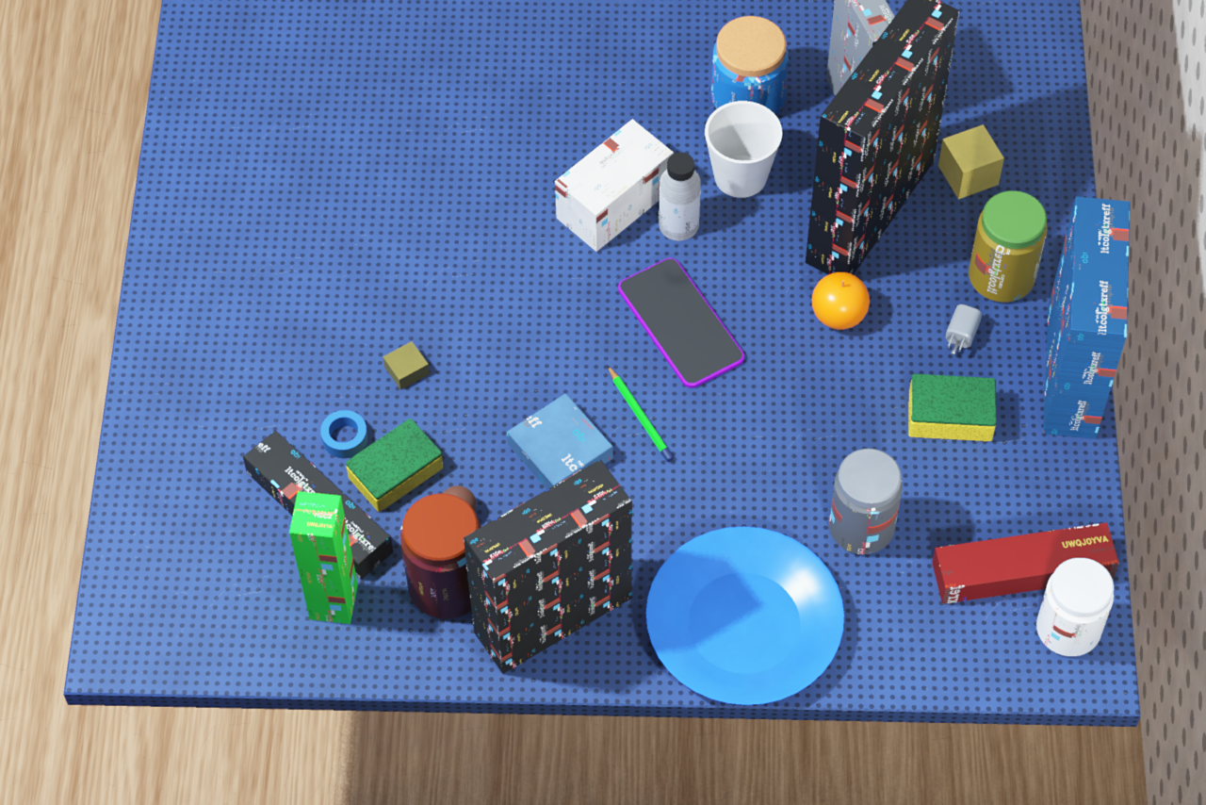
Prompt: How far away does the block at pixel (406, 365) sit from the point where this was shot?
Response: 2.89 m

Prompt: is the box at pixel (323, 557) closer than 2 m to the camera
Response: Nope

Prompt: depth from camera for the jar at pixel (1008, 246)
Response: 2.86 m

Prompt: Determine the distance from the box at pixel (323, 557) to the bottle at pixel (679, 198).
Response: 0.60 m

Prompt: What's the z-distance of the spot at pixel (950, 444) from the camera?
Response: 2.86 m

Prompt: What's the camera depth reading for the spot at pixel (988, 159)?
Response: 2.99 m

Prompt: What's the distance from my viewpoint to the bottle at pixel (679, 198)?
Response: 2.93 m

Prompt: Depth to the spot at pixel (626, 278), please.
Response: 2.96 m

